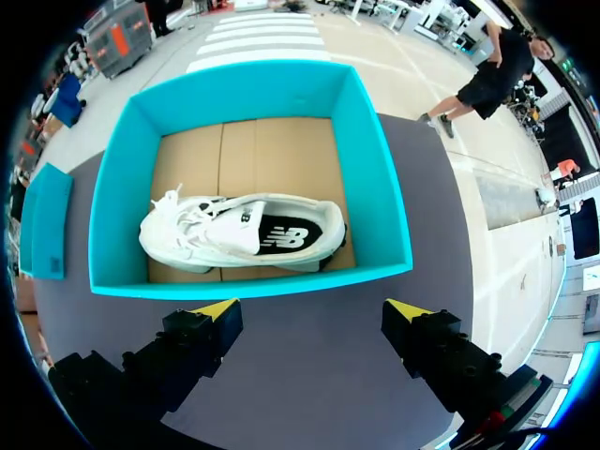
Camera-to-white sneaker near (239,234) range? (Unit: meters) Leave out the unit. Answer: 0.184
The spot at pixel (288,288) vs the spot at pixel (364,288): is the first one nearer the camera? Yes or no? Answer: Yes
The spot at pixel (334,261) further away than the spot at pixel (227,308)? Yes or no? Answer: Yes
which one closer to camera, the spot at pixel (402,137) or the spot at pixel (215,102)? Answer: spot at pixel (215,102)
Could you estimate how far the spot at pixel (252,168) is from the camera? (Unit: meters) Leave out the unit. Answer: 0.305
